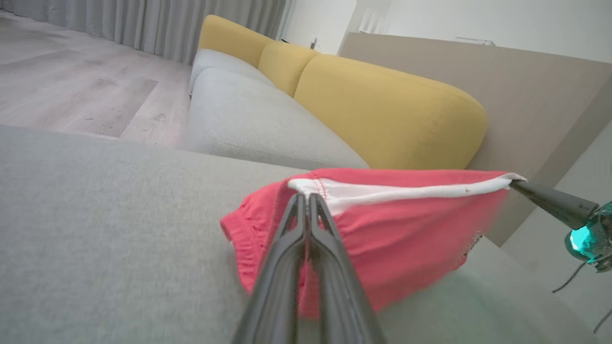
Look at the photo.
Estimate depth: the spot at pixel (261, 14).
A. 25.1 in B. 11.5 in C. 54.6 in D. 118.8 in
D. 118.8 in
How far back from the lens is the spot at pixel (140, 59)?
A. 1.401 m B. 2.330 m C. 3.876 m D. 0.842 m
B. 2.330 m
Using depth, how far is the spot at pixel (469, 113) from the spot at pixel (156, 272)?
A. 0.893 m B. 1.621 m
A. 0.893 m
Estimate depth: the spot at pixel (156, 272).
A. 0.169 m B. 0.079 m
A. 0.169 m
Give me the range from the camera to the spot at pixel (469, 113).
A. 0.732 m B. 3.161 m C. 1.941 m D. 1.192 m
A. 0.732 m
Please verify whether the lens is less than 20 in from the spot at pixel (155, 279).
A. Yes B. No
A. Yes
